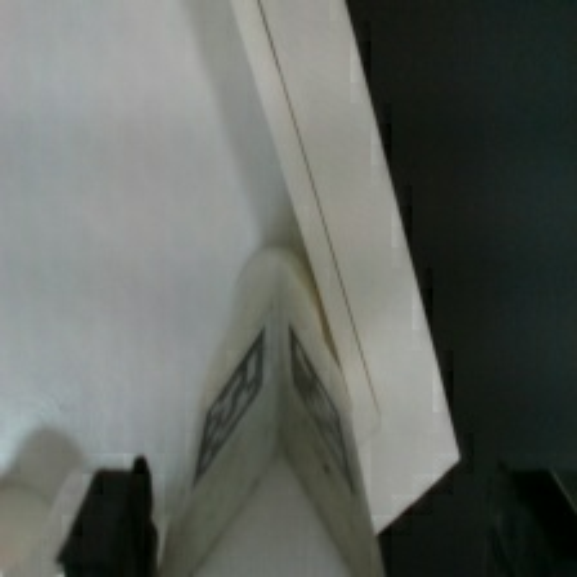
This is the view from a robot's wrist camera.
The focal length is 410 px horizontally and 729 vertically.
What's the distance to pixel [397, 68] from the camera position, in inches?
5.5 inches
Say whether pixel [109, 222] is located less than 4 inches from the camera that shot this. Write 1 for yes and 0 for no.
0
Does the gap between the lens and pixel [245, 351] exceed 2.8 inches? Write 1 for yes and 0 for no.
1
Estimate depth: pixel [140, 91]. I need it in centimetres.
13.7 centimetres
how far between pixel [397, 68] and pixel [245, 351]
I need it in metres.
0.081 metres
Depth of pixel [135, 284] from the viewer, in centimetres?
14.7 centimetres
